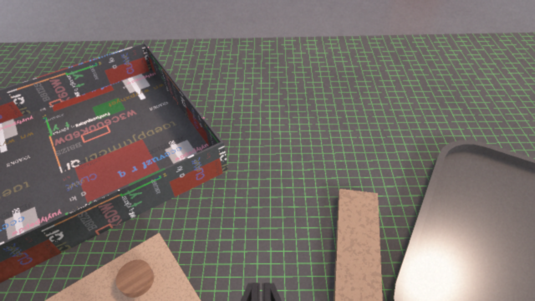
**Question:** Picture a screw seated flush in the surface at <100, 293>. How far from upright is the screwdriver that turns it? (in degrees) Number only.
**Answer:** 0

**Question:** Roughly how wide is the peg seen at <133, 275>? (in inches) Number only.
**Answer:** 0.8

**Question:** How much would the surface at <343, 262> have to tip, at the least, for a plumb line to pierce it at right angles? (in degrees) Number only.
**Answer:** 0

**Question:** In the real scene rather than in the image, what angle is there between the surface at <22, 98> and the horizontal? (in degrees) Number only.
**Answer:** 90

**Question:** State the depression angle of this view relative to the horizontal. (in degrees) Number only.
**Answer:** 48

